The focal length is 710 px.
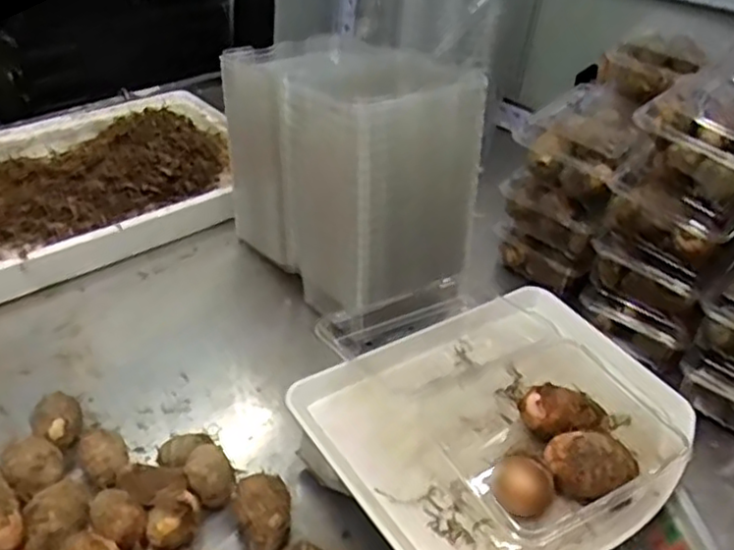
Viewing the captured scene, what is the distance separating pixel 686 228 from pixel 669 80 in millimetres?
263

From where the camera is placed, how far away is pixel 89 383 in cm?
72.1

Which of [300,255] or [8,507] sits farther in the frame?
[300,255]

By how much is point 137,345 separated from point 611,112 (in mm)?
629

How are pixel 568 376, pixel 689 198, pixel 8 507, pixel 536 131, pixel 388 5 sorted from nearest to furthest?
1. pixel 8 507
2. pixel 568 376
3. pixel 689 198
4. pixel 536 131
5. pixel 388 5

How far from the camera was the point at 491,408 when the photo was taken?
1.939 ft

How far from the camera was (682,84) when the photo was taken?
0.846m

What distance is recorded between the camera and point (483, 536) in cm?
48.6

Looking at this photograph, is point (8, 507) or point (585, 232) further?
point (585, 232)

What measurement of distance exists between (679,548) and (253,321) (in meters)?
0.499

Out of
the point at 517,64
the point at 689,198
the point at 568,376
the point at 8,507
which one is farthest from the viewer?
the point at 517,64

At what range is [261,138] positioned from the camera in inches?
31.59

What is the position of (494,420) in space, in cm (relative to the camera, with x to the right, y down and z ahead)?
(10.5, 12.0, 57.9)

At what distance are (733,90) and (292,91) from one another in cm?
46.6

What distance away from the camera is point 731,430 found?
0.742m

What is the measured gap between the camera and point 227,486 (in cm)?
60.6

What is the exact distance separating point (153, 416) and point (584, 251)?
51.2cm

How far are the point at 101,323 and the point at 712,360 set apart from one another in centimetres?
65.7

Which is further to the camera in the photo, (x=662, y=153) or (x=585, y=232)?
(x=585, y=232)

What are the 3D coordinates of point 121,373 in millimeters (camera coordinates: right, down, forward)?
(-254, 102, 738)

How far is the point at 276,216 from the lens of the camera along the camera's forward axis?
0.834 metres

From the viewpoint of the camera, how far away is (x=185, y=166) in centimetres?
98.0

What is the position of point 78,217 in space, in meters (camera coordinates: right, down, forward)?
(-0.360, -0.072, 0.889)
